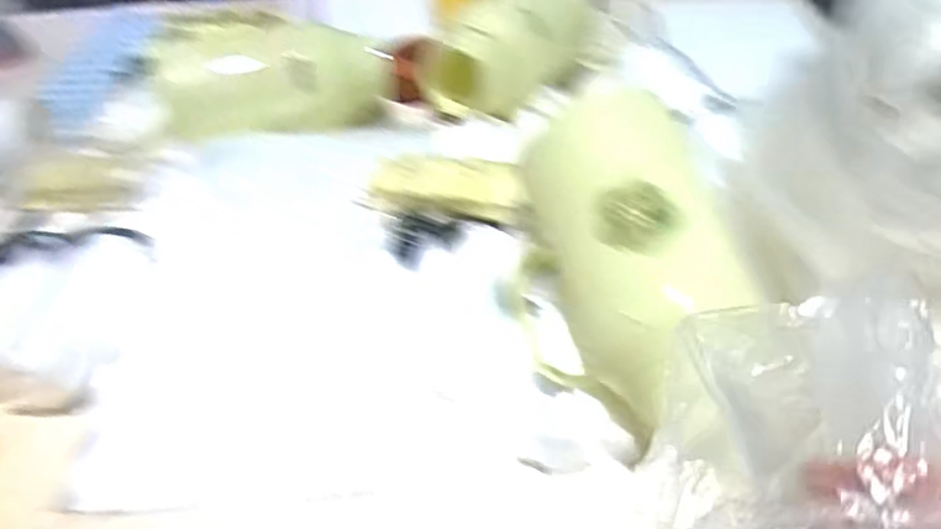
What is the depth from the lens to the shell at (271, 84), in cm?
78.0
